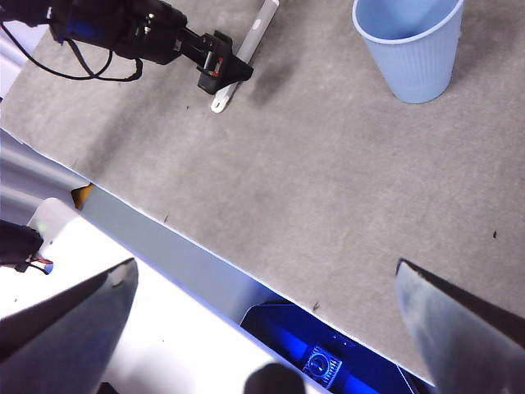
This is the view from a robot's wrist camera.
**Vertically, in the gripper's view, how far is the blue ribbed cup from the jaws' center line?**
up 0.067 m

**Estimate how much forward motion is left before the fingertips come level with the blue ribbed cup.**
about 0.198 m

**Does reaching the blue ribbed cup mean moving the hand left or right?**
right

